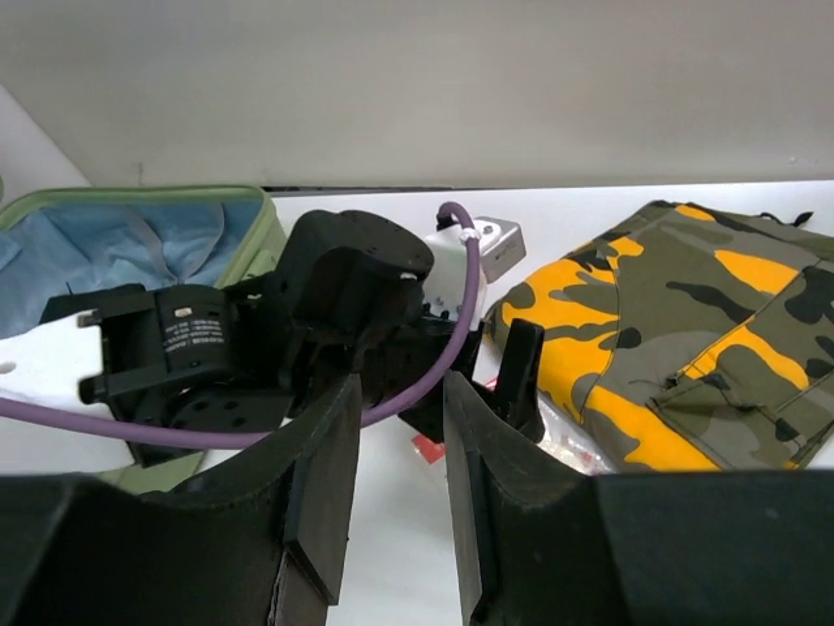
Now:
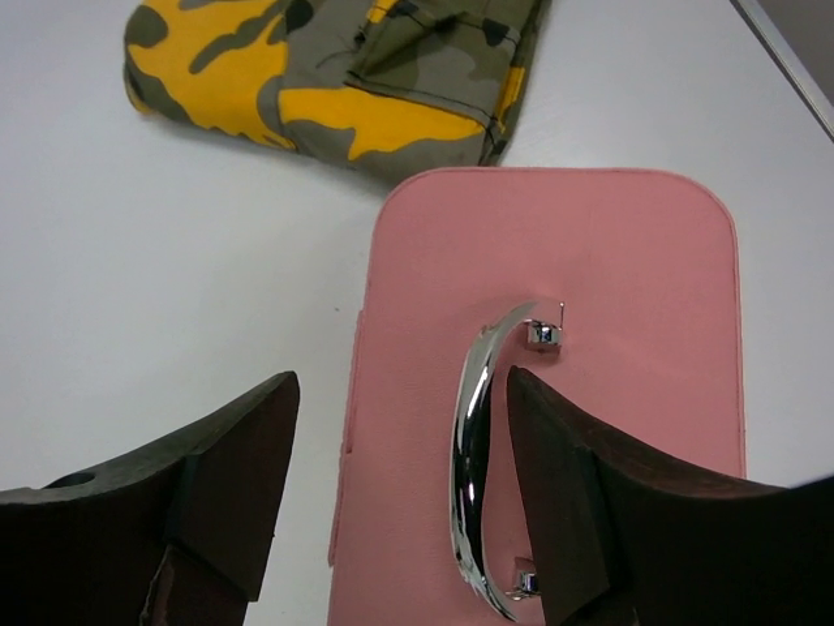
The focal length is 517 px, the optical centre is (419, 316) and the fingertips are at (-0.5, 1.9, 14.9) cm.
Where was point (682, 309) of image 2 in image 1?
out of view
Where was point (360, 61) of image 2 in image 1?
[665, 397]
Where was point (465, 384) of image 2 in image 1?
out of view
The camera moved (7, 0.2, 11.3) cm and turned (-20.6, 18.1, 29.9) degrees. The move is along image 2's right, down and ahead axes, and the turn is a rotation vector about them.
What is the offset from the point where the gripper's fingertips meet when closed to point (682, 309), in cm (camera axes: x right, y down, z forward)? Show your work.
Match in image 1: out of view, so can't triangulate
Depth by eye ≈ 15.4 cm
Right of the camera = (x - centre x) × depth / focal length = (682 - 419) × 15.4 / 517 = 7.8 cm
Down from the camera = (y - centre y) × depth / focal length = (309 - 316) × 15.4 / 517 = -0.2 cm
Offset = (right, down, depth) - fingertips = (7.8, -0.2, 15.4) - (-0.5, 1.9, 14.9) = (8.3, -2.1, 0.5) cm
Between the fingers? no
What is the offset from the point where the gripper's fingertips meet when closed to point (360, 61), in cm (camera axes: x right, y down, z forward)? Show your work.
Match in image 1: (665, 397)
Lens distortion: small
Corrected for the turn = (665, 397) rotated by (20.6, -18.1, -29.9) degrees = (457, 129)
Disparity in x = 457 - 360 = 97 px
Pixels from centre = 457 - 419 = 38 px
Depth = (focal length × move right - pixels from centre × move ahead) / disparity = (517 × 7 - 38 × 11.3) / 97 = (3619 - 429.4) / 97 = 3189.6 / 97 = 32.9 cm
Right of the camera ≈ -3.8 cm
Down from the camera ≈ -16.4 cm
Offset = (right, down, depth) - fingertips = (-3.8, -16.4, 32.9) - (-0.5, 1.9, 14.9) = (-3.3, -18.3, 18.0) cm
Between the fingers? no
